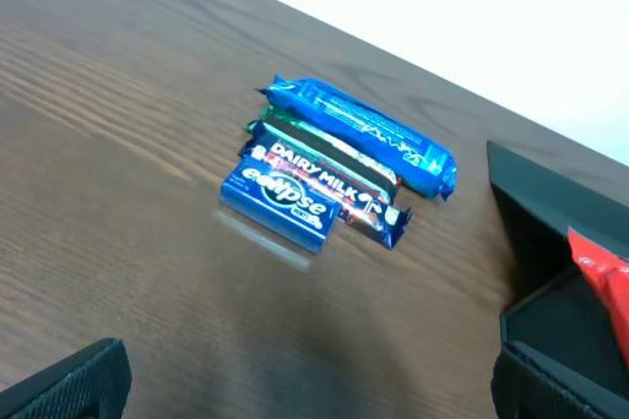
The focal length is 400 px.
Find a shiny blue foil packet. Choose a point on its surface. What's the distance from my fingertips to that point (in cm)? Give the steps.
Where the fingertips would meet: pixel (304, 361), depth: about 9.5 cm
Shiny blue foil packet: pixel (307, 97), depth: about 33.2 cm
Ahead = object depth - fingertip depth = 33.2 - 9.5 = 23.7 cm
Right of the fingertips: about 0.0 cm
Down from the fingertips: about -13.6 cm
Straight-line distance = sqrt(ahead^2 + right^2 + down^2) = sqrt(23.7^2 + 0.0^2 + (-13.6)^2) = 27.3 cm
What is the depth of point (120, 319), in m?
0.209
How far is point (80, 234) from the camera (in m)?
0.230
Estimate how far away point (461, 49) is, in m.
0.525
